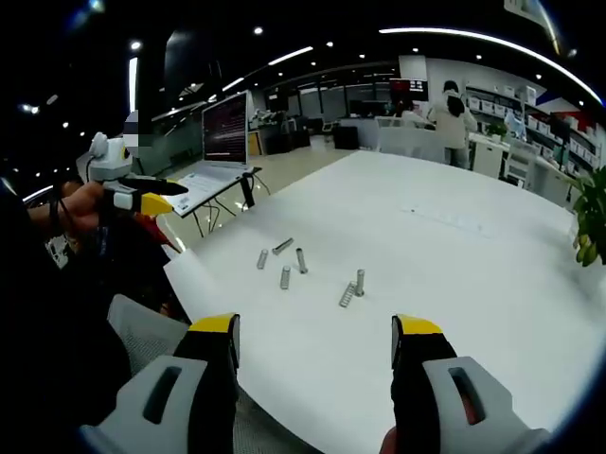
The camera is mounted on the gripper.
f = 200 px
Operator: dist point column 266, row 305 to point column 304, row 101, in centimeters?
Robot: Approximately 585.3 centimeters.
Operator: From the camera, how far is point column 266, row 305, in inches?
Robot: Approximately 13.5 inches.
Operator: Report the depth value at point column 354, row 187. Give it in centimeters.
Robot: Somewhere near 70.7 centimeters.
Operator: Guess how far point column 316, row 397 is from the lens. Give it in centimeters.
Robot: It's 19.8 centimeters away.
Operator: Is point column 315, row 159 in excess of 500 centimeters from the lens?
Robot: no
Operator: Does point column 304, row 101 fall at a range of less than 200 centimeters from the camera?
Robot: no
